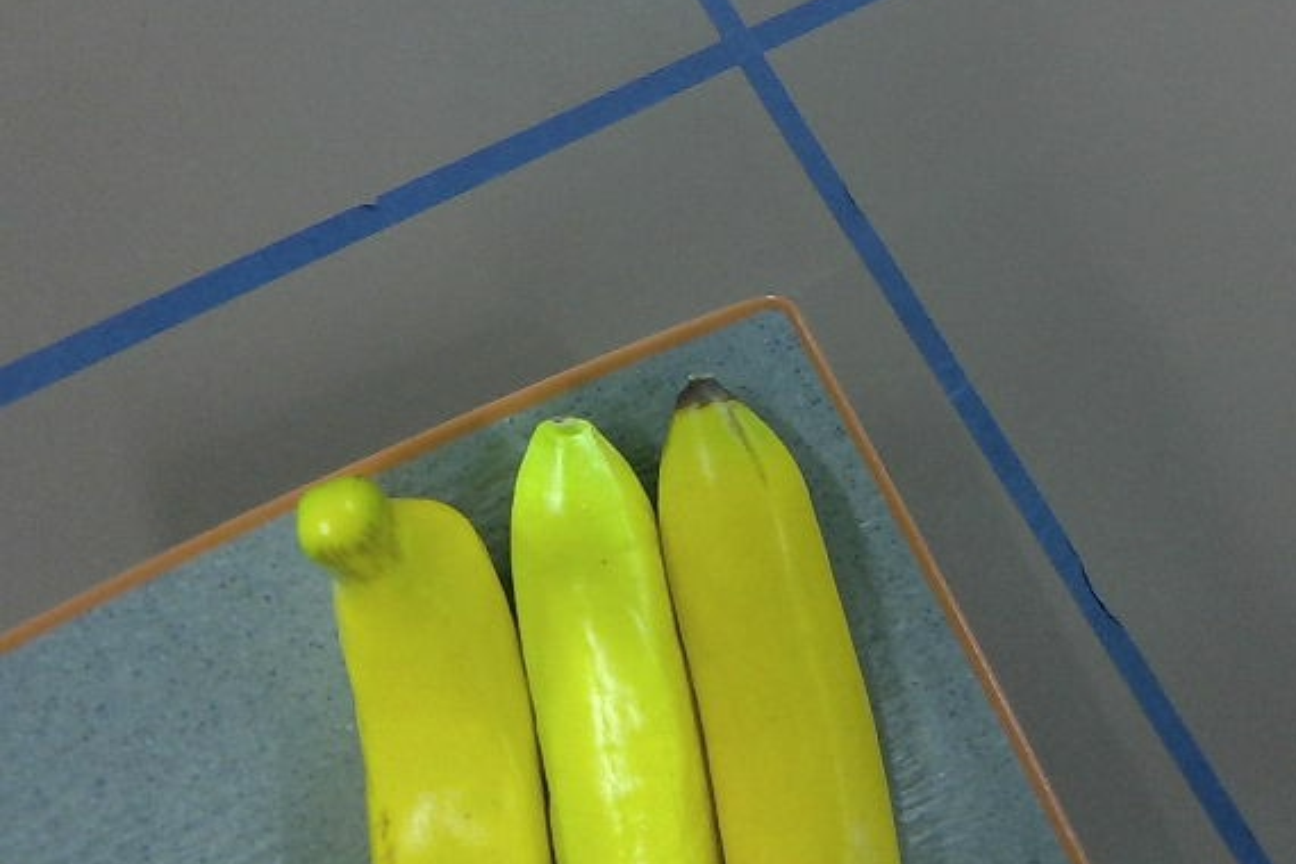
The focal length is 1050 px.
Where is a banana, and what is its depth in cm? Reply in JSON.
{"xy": [426, 630], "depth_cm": 21.1}
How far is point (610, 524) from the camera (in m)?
0.235
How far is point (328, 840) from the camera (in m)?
0.236
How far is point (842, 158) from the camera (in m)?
0.362
